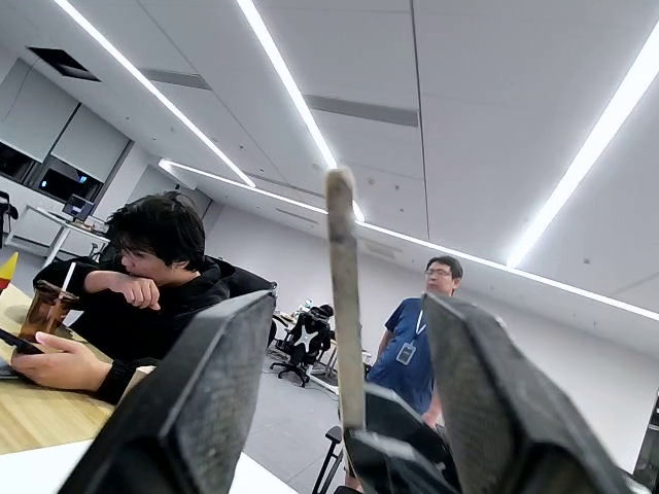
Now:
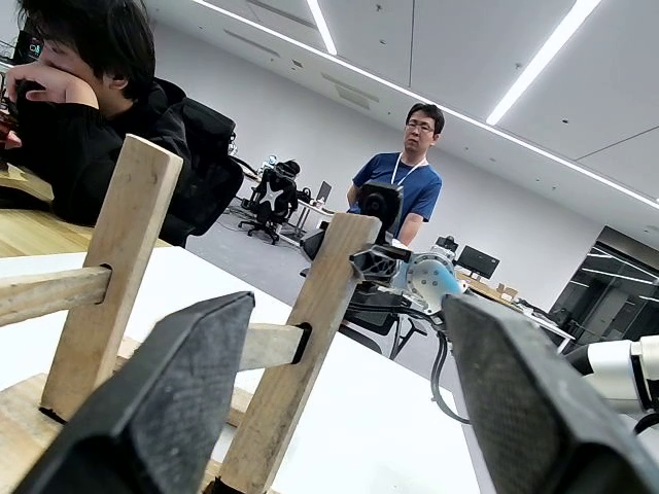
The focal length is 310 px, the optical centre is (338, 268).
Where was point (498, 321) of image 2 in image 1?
on the gripper
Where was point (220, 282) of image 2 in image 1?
hidden
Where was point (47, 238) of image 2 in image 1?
[69, 420]
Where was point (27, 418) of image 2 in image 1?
out of view
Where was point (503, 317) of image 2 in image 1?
on the gripper
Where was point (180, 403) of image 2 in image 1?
on the gripper
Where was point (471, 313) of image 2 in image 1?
on the gripper
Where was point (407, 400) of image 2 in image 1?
out of view
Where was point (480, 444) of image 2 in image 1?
on the gripper
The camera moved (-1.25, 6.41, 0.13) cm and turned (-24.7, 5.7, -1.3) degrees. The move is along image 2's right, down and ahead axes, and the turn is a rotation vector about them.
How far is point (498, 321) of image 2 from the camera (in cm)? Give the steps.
In image 1: it moves with the camera, so can't triangulate
Depth by eye ≈ 6.8 cm
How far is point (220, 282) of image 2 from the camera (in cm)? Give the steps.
In image 1: hidden, so can't triangulate
Depth by eye ≈ 65.0 cm
